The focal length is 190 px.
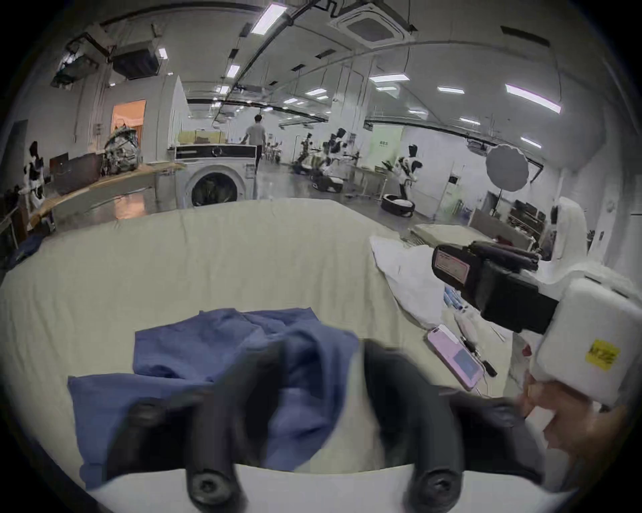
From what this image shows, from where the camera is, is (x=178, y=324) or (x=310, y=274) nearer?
(x=178, y=324)

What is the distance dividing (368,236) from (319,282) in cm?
38.1

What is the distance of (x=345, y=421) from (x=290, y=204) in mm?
891

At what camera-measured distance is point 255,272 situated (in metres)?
0.428

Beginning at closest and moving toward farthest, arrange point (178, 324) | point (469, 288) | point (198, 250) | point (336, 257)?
point (469, 288) → point (178, 324) → point (198, 250) → point (336, 257)

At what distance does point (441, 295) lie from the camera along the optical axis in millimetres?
446

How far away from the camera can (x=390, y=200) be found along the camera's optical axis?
3707 millimetres

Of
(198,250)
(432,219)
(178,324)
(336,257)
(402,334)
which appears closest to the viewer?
(178,324)

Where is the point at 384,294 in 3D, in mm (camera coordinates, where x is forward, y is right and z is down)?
(448, 156, 92)

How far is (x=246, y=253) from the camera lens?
1.583 ft

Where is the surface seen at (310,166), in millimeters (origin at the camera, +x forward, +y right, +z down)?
(6317, -398, -3255)

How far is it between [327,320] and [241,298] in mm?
174

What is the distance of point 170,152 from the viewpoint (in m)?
0.849

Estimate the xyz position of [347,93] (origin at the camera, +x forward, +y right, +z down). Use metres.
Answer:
(4.934, 0.907, -5.667)

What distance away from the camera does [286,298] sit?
14.98 inches

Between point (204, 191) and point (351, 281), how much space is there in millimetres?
1264

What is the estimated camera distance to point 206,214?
64.8cm

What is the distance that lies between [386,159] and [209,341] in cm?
526.3

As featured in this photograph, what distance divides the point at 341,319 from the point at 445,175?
4855 mm

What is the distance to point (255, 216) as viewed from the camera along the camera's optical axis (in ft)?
2.307

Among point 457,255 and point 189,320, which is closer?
point 457,255

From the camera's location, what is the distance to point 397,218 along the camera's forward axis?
3.601m
